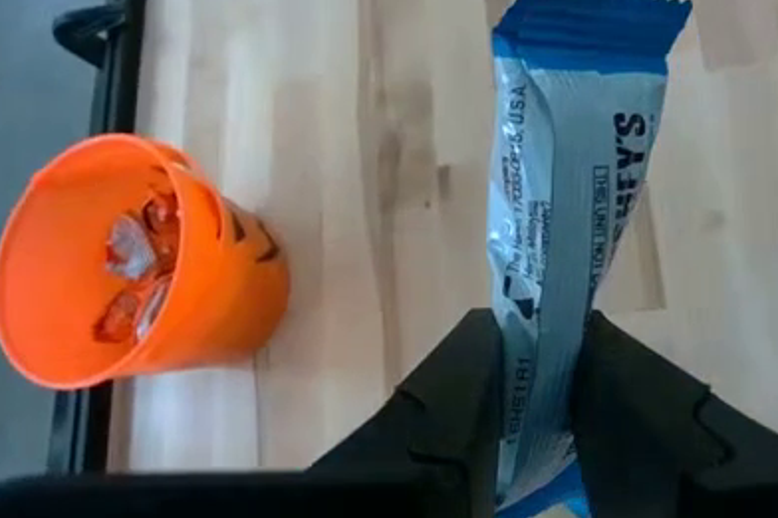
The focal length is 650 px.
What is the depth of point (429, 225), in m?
0.419
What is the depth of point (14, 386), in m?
1.689
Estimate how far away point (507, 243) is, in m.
0.094
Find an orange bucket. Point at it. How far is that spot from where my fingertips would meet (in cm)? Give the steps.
Where the fingertips would meet: at (535, 338), depth ≈ 11.0 cm
Orange bucket: at (54, 286), depth ≈ 40.2 cm
Forward = object depth - fingertip depth = 40.2 - 11.0 = 29.2 cm
Right of the fingertips ≈ -27.6 cm
Down from the fingertips ≈ 1.9 cm
Straight-line distance = sqrt(forward^2 + right^2 + down^2) = sqrt(29.2^2 + (-27.6)^2 + 1.9^2) = 40.2 cm
